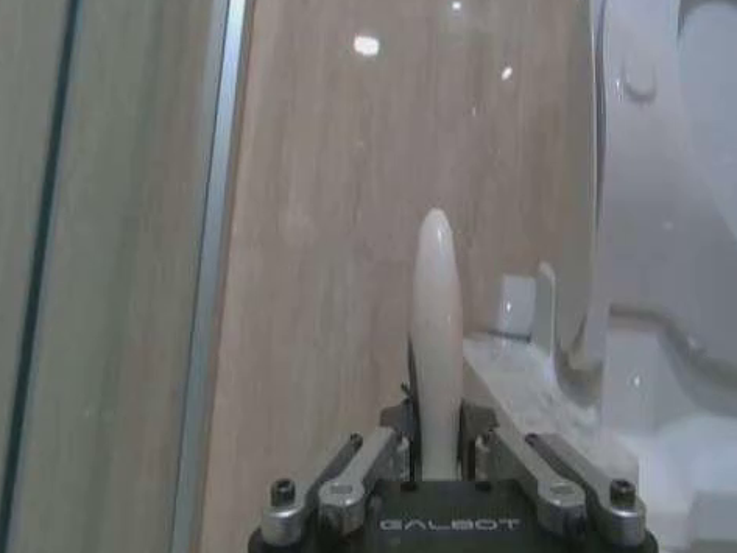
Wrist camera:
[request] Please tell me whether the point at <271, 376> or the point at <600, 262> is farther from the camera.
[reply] The point at <271, 376>.
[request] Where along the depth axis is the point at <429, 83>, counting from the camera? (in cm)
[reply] 76.0 centimeters.
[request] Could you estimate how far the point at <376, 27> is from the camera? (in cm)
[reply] 76.9 centimeters.
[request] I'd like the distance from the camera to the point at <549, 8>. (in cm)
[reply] 78.7 centimeters.
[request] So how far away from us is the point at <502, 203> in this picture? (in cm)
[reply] 74.2 centimeters.
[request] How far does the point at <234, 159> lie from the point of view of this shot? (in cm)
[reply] 72.7 centimeters.
